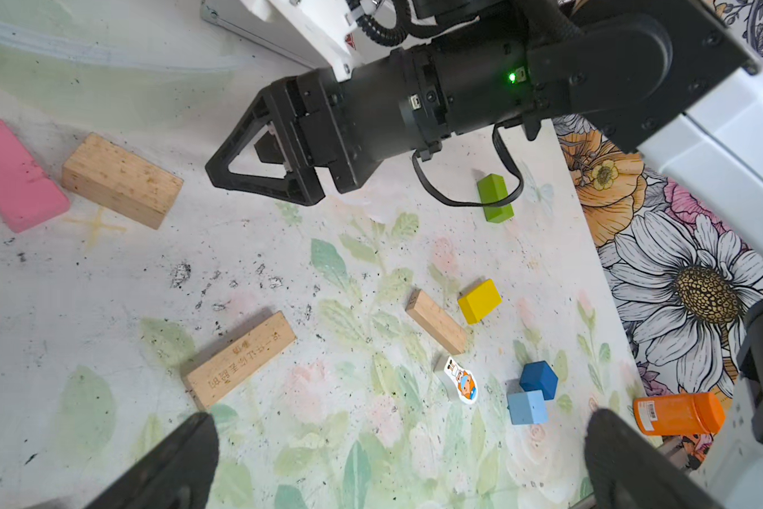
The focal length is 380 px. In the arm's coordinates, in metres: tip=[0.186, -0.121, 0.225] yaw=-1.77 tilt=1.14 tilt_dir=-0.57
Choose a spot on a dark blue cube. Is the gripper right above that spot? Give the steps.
Dark blue cube: pixel (536, 380)
Spot straight below the gripper: (187, 456)
Offset right in the picture ~ 0.356 m
Offset up in the picture ~ 0.073 m
Picture right, in the arm's axes = (cos(yaw), sin(yaw)) = (cos(-1.77), sin(-1.77)) = (-0.198, -0.980)
Picture up, in the arm's axes = (-sin(yaw), cos(yaw)) = (0.980, -0.198)
Move = offset right * picture right + offset up * picture up = 0.356 * (-0.198, -0.980) + 0.073 * (0.980, -0.198) = (0.001, -0.363) m
Goal = tip + move = (0.186, -0.121) + (0.001, -0.363) = (0.187, -0.484) m
Length of the move = sqrt(0.001**2 + (-0.363)**2) = 0.363 m
Lined up (within 0.02 m)? 0.363 >= 0.02, so no
